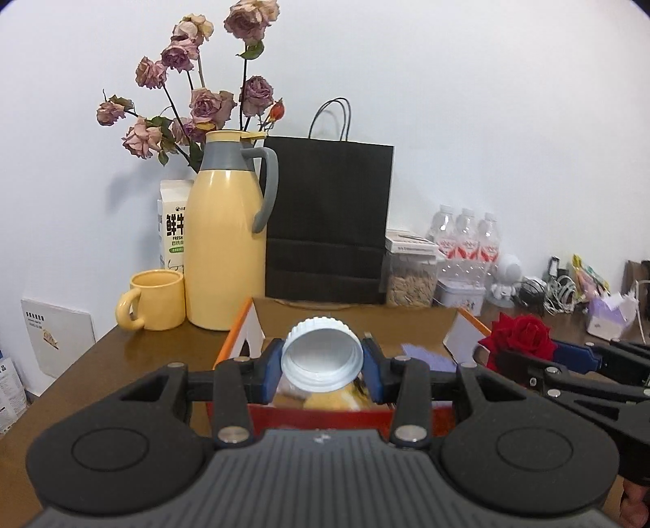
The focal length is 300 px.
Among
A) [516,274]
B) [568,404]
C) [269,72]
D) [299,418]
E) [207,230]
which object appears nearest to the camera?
[568,404]

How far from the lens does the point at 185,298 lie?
18.48 inches

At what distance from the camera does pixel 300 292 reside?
601 mm

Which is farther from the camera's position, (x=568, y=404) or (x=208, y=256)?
(x=208, y=256)

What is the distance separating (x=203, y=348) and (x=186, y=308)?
10.0 cm

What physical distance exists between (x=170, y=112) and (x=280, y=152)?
0.328 meters

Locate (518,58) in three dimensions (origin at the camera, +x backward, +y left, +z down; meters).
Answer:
(-0.561, -0.551, -0.603)

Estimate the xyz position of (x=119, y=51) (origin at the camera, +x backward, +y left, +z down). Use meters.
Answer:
(-0.526, 0.570, -0.613)

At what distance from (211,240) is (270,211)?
9.7cm

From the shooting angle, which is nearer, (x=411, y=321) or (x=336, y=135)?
(x=411, y=321)

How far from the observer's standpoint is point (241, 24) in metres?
0.307

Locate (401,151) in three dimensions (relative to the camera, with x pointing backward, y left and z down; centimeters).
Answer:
(-64.2, -17.8, -27.4)

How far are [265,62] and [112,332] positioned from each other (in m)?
0.643

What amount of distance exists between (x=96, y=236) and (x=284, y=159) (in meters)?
0.581

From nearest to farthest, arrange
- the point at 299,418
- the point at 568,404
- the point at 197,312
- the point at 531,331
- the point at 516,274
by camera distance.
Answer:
the point at 568,404 → the point at 531,331 → the point at 299,418 → the point at 197,312 → the point at 516,274

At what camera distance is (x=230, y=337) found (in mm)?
304

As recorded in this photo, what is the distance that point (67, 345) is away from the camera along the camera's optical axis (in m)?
0.743

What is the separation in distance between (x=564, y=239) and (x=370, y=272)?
659mm

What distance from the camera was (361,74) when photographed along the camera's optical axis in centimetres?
58.9

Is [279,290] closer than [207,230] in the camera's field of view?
No

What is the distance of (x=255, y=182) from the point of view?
447mm

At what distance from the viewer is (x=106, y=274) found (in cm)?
69.7

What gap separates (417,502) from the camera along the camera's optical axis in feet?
0.129
